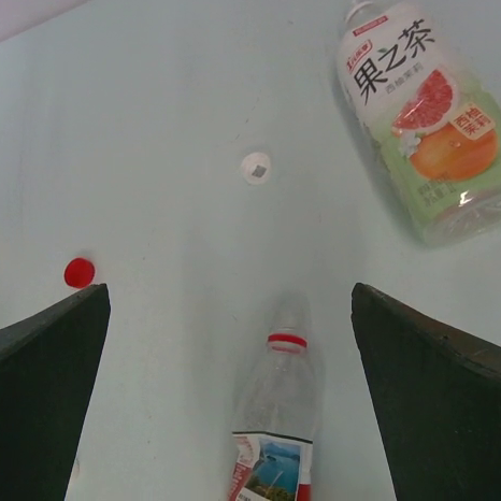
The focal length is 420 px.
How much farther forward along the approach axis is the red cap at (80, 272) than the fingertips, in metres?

0.176

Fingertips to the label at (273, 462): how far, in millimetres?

175

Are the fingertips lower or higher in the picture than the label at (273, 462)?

higher

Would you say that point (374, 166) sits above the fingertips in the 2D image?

yes

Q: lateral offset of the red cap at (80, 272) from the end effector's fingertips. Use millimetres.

left 159

